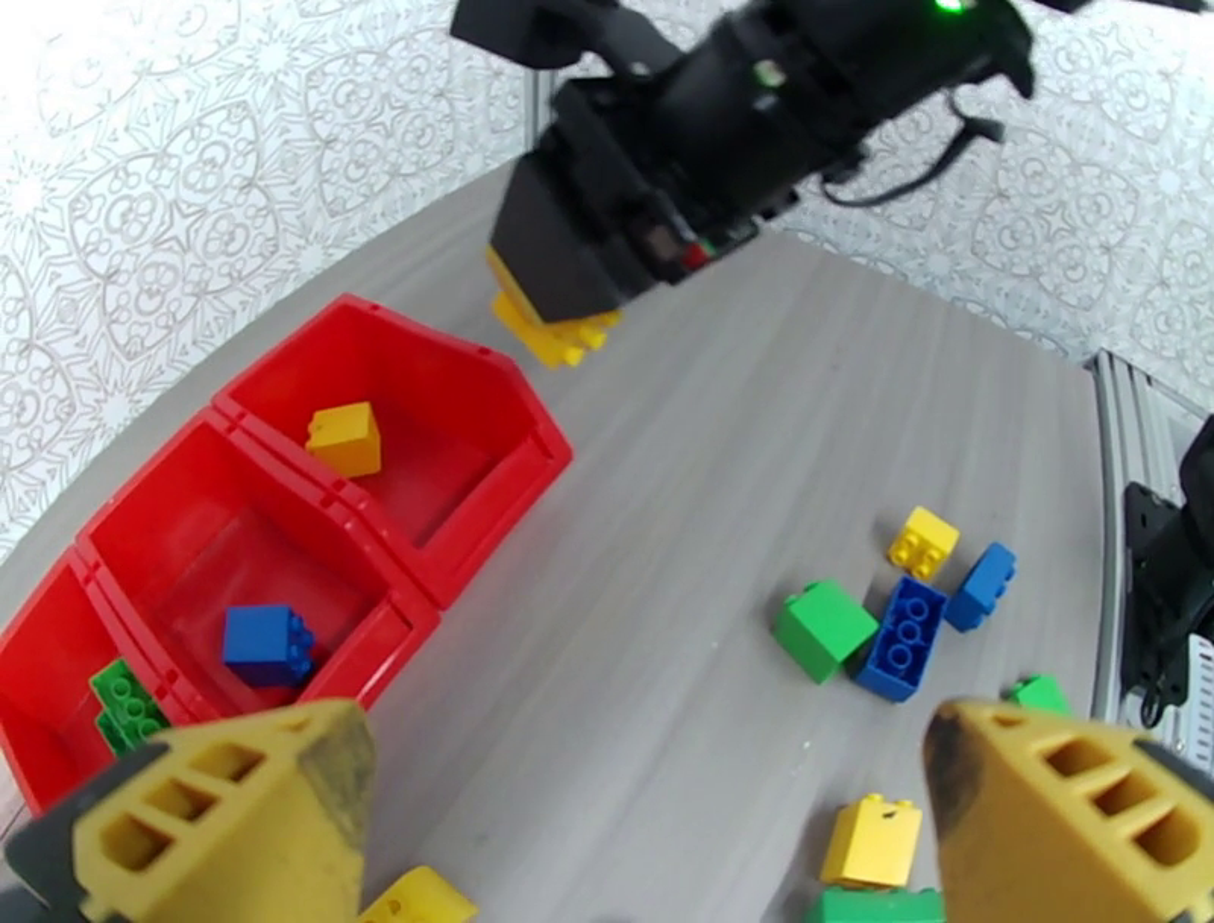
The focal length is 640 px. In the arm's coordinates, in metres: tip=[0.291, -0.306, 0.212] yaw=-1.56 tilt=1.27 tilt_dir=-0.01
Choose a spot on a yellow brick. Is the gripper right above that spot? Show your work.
Yellow brick: at (874, 838)
Going straight down, the gripper lands at: (611, 874)
Gap right in the picture: about 0.112 m
Gap up in the picture: about 0.004 m
Picture right, in the arm's axes = (cos(yaw), sin(yaw)) = (cos(-1.56), sin(-1.56)) = (0.011, -1.000)
Picture up, in the arm's axes = (-sin(yaw), cos(yaw)) = (1.000, 0.011)
Move = gap right * picture right + gap up * picture up = 0.112 * (0.011, -1.000) + 0.004 * (1.000, 0.011) = (0.005, -0.112) m
Goal = tip + move = (0.291, -0.306) + (0.005, -0.112) = (0.296, -0.418) m
Length of the move = sqrt(0.005^2 + (-0.112)^2) = 0.112 m
Lined up (within 0.02 m)? 0.112 >= 0.02, so no
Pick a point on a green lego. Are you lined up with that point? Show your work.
Green lego: at (824, 626)
Going straight down, the gripper lands at: (611, 874)
Gap right in the picture: about 0.102 m
Gap up in the picture: about 0.115 m
Picture right, in the arm's axes = (cos(yaw), sin(yaw)) = (cos(-1.56), sin(-1.56)) = (0.011, -1.000)
Picture up, in the arm's axes = (-sin(yaw), cos(yaw)) = (1.000, 0.011)
Move = gap right * picture right + gap up * picture up = 0.102 * (0.011, -1.000) + 0.115 * (1.000, 0.011) = (0.116, -0.101) m
Goal = tip + move = (0.291, -0.306) + (0.116, -0.101) = (0.407, -0.407) m
Length of the move = sqrt(0.116^2 + (-0.101)^2) = 0.154 m
Lined up (within 0.02 m)? 0.154 >= 0.02, so no
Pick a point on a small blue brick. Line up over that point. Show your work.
Small blue brick: at (971, 607)
Going straight down, the gripper lands at: (611, 874)
Gap right in the picture: about 0.197 m
Gap up in the picture: about 0.123 m
Picture right, in the arm's axes = (cos(yaw), sin(yaw)) = (cos(-1.56), sin(-1.56)) = (0.011, -1.000)
Picture up, in the arm's axes = (-sin(yaw), cos(yaw)) = (1.000, 0.011)
Move = gap right * picture right + gap up * picture up = 0.197 * (0.011, -1.000) + 0.123 * (1.000, 0.011) = (0.125, -0.196) m
Goal = tip + move = (0.291, -0.306) + (0.125, -0.196) = (0.416, -0.502) m
Length of the move = sqrt(0.125^2 + (-0.196)^2) = 0.232 m
Lined up to begin with (within 0.02 m)? 0.232 >= 0.02, so no
